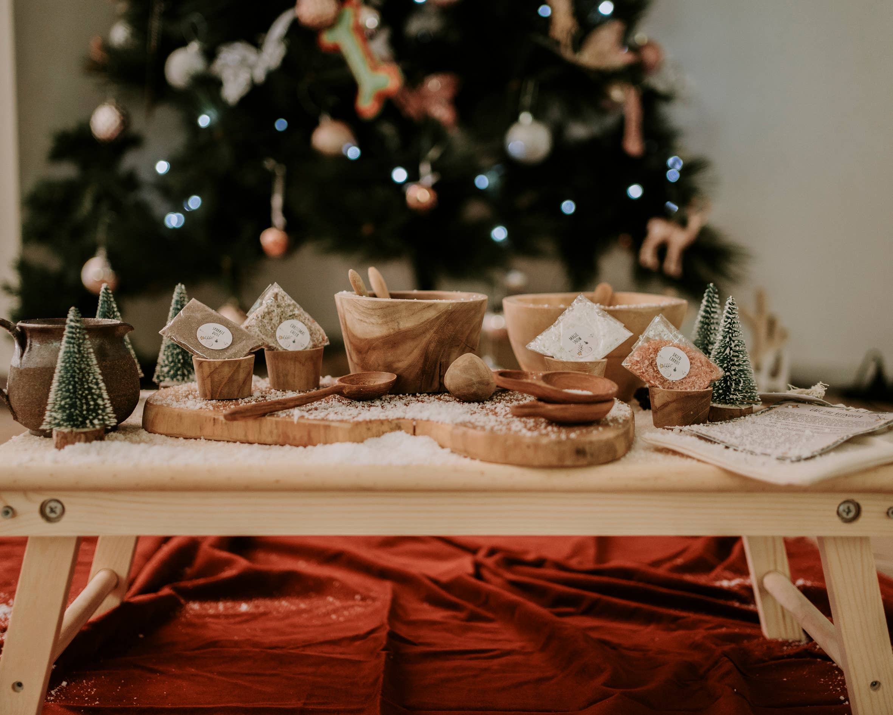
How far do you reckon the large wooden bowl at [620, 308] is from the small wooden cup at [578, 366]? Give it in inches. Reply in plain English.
The large wooden bowl at [620, 308] and the small wooden cup at [578, 366] are 3.5 inches apart.
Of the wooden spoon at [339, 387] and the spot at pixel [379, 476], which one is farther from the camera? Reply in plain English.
Between the spot at pixel [379, 476] and the wooden spoon at [339, 387], the more distant from the lens is the wooden spoon at [339, 387].
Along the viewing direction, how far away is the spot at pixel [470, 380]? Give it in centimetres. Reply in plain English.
The estimated depth of the spot at pixel [470, 380] from the camera is 64.9 centimetres.
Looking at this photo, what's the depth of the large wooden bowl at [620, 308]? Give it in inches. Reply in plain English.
The depth of the large wooden bowl at [620, 308] is 28.1 inches.
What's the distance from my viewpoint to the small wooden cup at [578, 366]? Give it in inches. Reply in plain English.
The range from the camera to the small wooden cup at [578, 366] is 25.7 inches.
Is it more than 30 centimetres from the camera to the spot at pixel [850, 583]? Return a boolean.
True
